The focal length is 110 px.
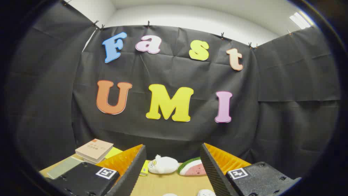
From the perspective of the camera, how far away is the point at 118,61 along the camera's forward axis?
87.0 cm

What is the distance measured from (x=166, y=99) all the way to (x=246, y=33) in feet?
4.614

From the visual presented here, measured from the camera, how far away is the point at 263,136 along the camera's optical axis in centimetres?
72.5

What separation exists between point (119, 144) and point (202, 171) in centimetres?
67.6

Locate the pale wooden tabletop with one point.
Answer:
(151, 191)

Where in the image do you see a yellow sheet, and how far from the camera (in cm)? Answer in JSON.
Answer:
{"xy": [113, 152], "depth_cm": 52.9}

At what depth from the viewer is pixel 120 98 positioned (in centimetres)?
83.6

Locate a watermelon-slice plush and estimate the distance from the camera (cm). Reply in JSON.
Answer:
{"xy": [193, 168], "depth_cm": 51.1}

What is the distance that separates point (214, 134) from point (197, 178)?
1.531 feet

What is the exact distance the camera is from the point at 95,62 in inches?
33.29

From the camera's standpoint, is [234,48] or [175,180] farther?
[234,48]

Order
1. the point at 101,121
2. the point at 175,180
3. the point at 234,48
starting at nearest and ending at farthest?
the point at 175,180 → the point at 101,121 → the point at 234,48

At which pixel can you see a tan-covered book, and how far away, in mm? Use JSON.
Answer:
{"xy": [94, 149], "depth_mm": 475}

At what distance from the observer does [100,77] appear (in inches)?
33.29

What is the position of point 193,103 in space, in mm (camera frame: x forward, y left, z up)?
(871, -151, -48)

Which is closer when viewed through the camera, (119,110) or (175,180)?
(175,180)

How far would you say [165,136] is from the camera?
2.685 feet

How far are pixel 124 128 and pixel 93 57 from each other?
0.852 meters

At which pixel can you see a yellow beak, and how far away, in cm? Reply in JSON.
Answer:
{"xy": [152, 163], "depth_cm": 54.6}

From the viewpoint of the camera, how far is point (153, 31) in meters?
0.916

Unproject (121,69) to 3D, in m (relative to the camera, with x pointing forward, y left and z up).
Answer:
(0.867, 0.446, 0.282)

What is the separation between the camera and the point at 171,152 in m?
0.804
